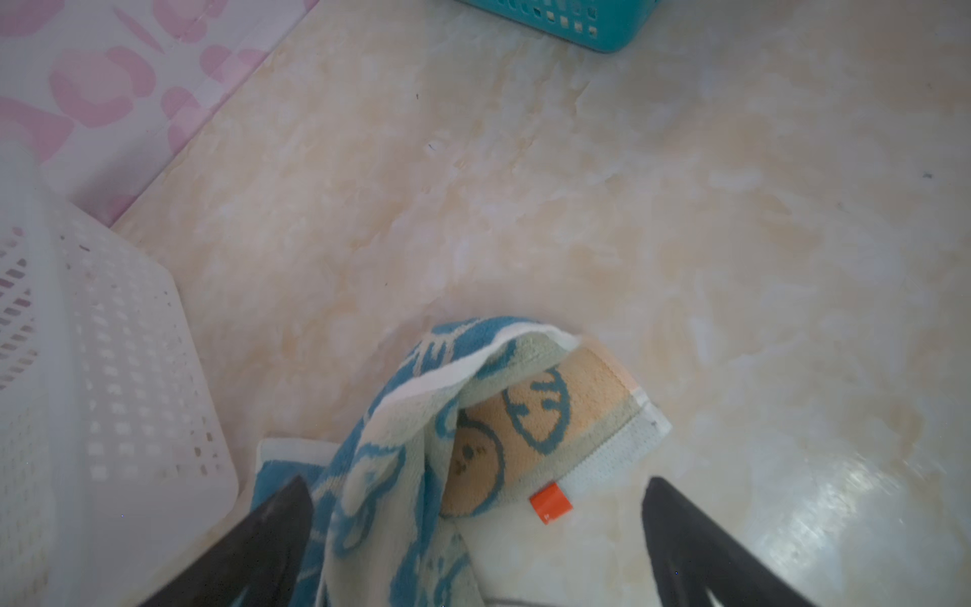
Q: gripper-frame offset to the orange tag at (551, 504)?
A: Should be 3.9 cm right, 6.6 cm down and 4.3 cm forward.
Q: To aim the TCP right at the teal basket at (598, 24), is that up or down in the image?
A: Up from the camera's view.
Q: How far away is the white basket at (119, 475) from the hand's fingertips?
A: approx 16.0 cm
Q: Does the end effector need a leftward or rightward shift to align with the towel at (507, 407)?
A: Easy: right.
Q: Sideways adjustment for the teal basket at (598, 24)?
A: 7.9 cm right, roughly.
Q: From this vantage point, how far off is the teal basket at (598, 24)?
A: Somewhere near 20.6 cm.
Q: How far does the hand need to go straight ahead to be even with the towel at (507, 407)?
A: Approx. 8.4 cm.
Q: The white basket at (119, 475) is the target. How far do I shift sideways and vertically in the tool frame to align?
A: The in-plane displacement from the gripper axis to the white basket at (119, 475) amounts to 15.0 cm left and 3.9 cm down.
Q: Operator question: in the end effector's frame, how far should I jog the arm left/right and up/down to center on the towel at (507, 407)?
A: The sideways and vertical offset from the gripper's axis to the towel at (507, 407) is 2.1 cm right and 4.7 cm down.
